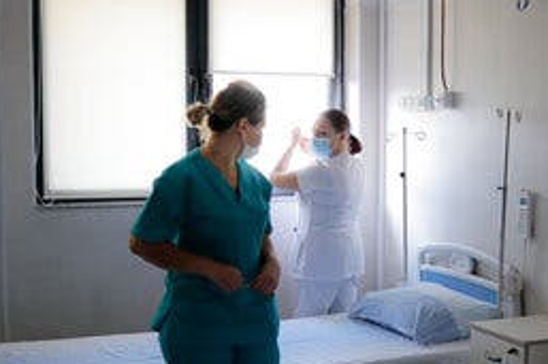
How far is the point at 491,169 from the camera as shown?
15.0ft

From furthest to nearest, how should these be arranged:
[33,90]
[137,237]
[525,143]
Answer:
[33,90] > [525,143] > [137,237]

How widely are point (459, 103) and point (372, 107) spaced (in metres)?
0.98

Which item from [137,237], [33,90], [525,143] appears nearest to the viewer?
[137,237]

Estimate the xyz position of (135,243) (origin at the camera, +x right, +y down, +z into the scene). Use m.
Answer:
(-0.43, 0.19, 3.25)

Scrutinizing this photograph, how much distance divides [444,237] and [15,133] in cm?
218

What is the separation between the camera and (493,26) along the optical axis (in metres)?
4.57

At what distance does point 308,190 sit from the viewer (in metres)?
4.97

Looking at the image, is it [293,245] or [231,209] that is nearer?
[231,209]

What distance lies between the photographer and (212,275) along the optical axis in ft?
10.6

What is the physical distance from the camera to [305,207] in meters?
5.05

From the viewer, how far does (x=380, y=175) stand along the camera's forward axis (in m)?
5.79

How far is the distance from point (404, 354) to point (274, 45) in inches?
90.8

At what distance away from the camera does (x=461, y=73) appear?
487cm

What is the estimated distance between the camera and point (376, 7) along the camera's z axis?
19.0ft

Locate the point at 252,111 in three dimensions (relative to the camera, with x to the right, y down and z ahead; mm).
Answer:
(-66, -227, 3376)

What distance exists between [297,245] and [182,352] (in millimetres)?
1906

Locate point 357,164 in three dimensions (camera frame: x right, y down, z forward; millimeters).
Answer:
(407, -84, 5010)

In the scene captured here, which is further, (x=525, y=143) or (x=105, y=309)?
(x=105, y=309)

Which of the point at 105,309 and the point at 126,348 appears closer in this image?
the point at 126,348

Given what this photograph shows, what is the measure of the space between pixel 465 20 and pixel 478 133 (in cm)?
56

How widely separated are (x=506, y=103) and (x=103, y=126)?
7.20ft

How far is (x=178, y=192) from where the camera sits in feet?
10.7
